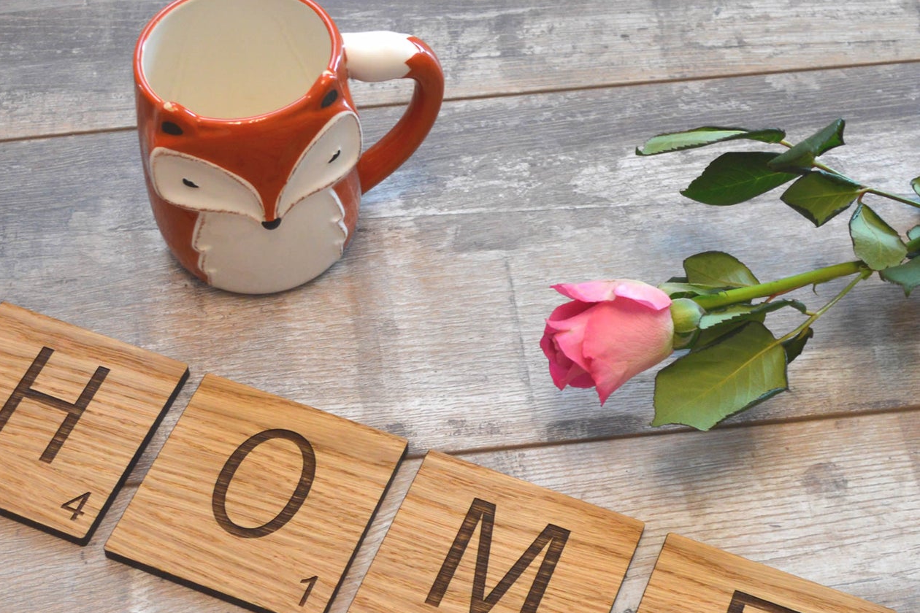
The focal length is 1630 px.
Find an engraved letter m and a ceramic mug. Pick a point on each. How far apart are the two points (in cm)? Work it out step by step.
Engraved letter m: pixel (511, 577), depth ≈ 67.3 cm
Ceramic mug: pixel (266, 131), depth ≈ 66.3 cm
Gap in the image plane ≈ 20.8 cm
Depth gap = 67.3 − 66.3 = 1.0 cm
Total distance = √(gap in the image plane² + depth gap²) = √(20.8² + 1.0²) = 20.8 cm
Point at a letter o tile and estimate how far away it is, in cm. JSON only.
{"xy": [258, 501], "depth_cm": 69.4}
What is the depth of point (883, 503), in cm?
69.5
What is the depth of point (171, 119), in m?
0.66
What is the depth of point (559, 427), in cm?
71.7
